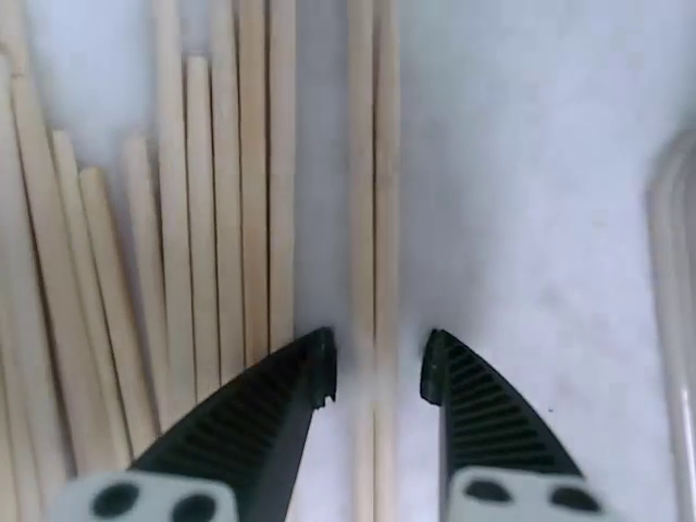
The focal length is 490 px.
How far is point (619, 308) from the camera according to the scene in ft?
0.45

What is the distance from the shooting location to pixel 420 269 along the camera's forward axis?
0.13 m

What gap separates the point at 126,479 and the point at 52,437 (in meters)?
0.07

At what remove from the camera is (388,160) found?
0.409 feet

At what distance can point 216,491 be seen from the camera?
0.242 feet

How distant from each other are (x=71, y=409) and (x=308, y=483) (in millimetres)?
66

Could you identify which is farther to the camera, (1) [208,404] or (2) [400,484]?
(2) [400,484]

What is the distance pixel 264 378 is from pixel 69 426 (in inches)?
2.42

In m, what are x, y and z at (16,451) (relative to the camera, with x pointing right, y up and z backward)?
(-0.088, -0.049, -0.126)

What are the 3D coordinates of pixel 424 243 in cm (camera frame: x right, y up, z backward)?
(1.8, 0.5, -13.1)

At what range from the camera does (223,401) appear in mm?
100

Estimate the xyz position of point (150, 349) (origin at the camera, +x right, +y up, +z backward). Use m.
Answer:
(-0.054, -0.023, -0.129)

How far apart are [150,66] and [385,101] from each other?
2.25 inches

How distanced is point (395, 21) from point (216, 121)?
0.162 ft

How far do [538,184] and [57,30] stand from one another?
0.407 feet

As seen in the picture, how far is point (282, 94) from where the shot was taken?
0.392ft

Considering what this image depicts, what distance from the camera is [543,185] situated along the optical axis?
0.13m

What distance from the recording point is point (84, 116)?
11.9 centimetres

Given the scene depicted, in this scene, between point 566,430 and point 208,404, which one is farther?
point 566,430

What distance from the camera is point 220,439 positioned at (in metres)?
0.09
